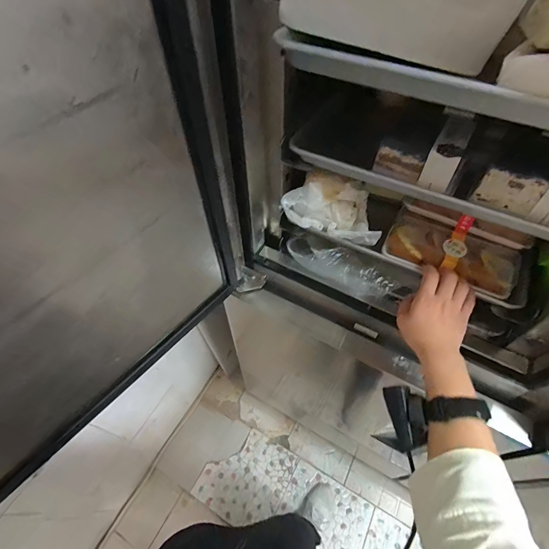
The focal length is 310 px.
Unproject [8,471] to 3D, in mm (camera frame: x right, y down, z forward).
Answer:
(-331, 246, 389)

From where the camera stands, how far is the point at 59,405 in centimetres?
39.5

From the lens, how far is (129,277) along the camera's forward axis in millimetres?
383

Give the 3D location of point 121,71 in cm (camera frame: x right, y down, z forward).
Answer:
(-12.5, -16.6, 25.6)

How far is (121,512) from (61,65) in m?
1.33

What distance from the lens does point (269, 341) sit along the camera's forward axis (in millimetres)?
1456

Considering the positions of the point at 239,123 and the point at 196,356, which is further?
the point at 196,356

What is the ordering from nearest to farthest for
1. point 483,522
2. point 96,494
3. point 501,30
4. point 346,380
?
point 483,522 → point 501,30 → point 96,494 → point 346,380

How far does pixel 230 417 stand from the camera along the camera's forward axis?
1273 millimetres

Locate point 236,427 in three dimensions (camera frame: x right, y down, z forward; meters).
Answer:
(-0.151, 0.613, 1.249)

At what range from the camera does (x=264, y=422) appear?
4.172 feet

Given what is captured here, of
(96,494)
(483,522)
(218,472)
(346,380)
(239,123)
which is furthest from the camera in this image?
(346,380)

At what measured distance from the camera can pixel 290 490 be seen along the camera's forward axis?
1.12 m

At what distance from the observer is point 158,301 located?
0.46 metres

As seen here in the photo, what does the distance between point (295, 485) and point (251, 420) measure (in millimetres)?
277

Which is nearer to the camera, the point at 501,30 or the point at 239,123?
the point at 501,30

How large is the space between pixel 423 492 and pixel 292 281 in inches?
15.51

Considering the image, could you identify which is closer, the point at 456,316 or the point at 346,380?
the point at 456,316

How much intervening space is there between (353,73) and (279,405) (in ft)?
4.10

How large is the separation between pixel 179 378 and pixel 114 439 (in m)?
0.26

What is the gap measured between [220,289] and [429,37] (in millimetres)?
448

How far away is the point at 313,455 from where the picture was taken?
119.4 cm

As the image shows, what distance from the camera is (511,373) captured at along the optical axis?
0.49 metres
